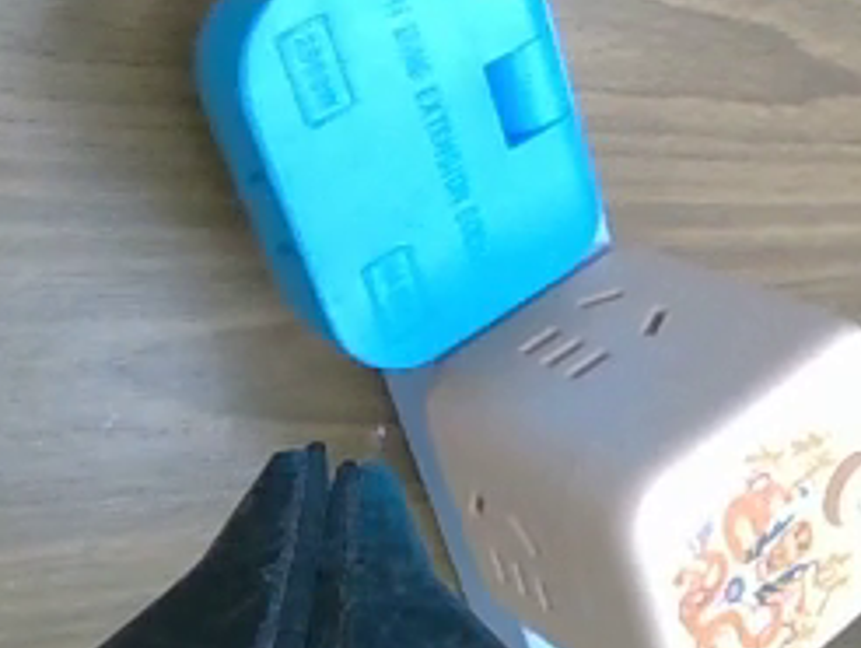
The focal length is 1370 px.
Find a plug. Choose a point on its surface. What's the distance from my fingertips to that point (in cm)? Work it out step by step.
Where the fingertips would meet: pixel (334, 480), depth ≈ 14.9 cm
Plug: pixel (663, 443), depth ≈ 19.2 cm
Forward = object depth − fingertip depth = 19.2 − 14.9 = 4.3 cm
Right of the fingertips ≈ 4.4 cm
Down from the fingertips ≈ -0.1 cm
Distance = √(forward² + right² + down²) = √(4.3² + 4.4² + (-0.1)²) = 6.2 cm
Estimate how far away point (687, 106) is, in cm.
29.6
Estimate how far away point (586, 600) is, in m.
0.208
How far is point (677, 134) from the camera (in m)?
0.297
